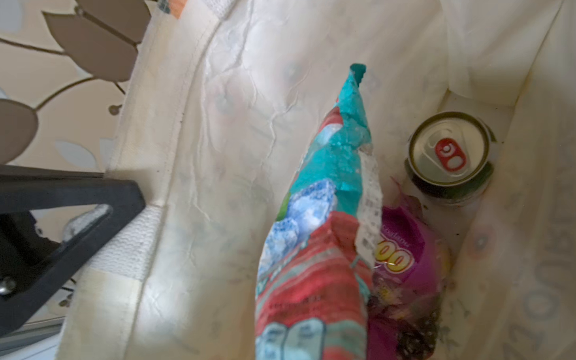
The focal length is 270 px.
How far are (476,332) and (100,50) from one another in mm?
613

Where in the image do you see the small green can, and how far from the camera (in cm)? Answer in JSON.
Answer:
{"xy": [449, 157], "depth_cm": 19.7}

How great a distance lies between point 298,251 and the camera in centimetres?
7.6

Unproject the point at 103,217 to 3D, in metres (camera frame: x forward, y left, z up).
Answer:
(0.136, 0.094, -0.018)

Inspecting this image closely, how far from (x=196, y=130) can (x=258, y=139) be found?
0.051 meters

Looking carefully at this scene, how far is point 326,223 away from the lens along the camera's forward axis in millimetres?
78

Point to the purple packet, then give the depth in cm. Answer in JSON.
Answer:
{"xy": [404, 293], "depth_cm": 20.1}

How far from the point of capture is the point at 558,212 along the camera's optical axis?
168 mm

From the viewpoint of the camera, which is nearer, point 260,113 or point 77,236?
point 77,236

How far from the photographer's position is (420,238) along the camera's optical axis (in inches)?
7.44

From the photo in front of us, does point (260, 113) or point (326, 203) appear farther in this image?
point (260, 113)

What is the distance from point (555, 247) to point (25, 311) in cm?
29.3

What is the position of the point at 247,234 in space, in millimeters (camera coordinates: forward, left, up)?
(201, 30, -39)

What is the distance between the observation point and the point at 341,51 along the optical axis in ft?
0.669

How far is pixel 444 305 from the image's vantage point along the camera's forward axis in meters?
0.257

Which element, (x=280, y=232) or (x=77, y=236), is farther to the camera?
(x=77, y=236)

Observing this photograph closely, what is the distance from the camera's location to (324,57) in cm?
19.9

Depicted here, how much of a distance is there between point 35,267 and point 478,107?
38.1 cm

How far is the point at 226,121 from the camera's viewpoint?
0.181 m
